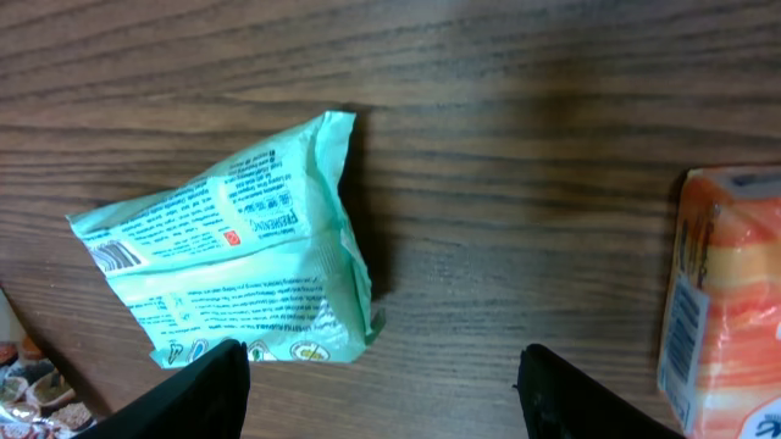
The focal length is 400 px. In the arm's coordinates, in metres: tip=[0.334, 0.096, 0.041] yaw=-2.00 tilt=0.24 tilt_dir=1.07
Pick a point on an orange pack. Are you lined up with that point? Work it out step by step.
Orange pack: pixel (720, 360)
Going straight down, the gripper lands at: (420, 264)
Gap right in the image ≈ 0.081 m
Gap up in the image ≈ -0.001 m
Image right, in the arm's axes = (cos(yaw), sin(yaw)) = (cos(-2.00), sin(-2.00)) = (-0.416, -0.909)
Image up, in the arm's axes = (-sin(yaw), cos(yaw)) = (0.909, -0.416)
Move = gap right × image right + gap up × image up = 0.081 × (-0.416, -0.909) + (-0.001) × (0.909, -0.416) = (-0.035, -0.073) m
Goal = tip + move = (0.334, 0.096) + (-0.035, -0.073) = (0.299, 0.023) m
Length of the move = √((-0.035)² + (-0.073)²) = 0.081 m
Lined up (within 0.02 m)? 0.081 ≥ 0.02, so no
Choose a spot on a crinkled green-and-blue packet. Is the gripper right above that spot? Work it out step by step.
Crinkled green-and-blue packet: pixel (226, 255)
Going straight down, the gripper lands at: (420, 264)
Gap right in the image ≈ -0.060 m
Gap up in the image ≈ 0.008 m
Image right, in the arm's axes = (cos(yaw), sin(yaw)) = (cos(-2.00), sin(-2.00)) = (-0.416, -0.909)
Image up, in the arm's axes = (-sin(yaw), cos(yaw)) = (0.909, -0.416)
Move = gap right × image right + gap up × image up = -0.060 × (-0.416, -0.909) + 0.008 × (0.909, -0.416) = (0.032, 0.051) m
Goal = tip + move = (0.334, 0.096) + (0.032, 0.051) = (0.366, 0.147) m
Length of the move = √(0.032² + 0.051²) = 0.060 m
Lined up (within 0.02 m)? 0.060 ≥ 0.02, so no
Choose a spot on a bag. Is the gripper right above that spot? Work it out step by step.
Bag: pixel (42, 409)
Going straight down, the gripper lands at: (420, 264)
Gap right in the image ≈ -0.195 m
Gap up in the image ≈ -0.106 m
Image right, in the arm's axes = (cos(yaw), sin(yaw)) = (cos(-2.00), sin(-2.00)) = (-0.416, -0.909)
Image up, in the arm's axes = (-sin(yaw), cos(yaw)) = (0.909, -0.416)
Move = gap right × image right + gap up × image up = -0.195 × (-0.416, -0.909) + (-0.106) × (0.909, -0.416) = (-0.015, 0.221) m
Goal = tip + move = (0.334, 0.096) + (-0.015, 0.221) = (0.319, 0.317) m
Length of the move = √((-0.015)² + 0.221²) = 0.222 m
Lined up (within 0.02 m)? 0.222 ≥ 0.02, so no
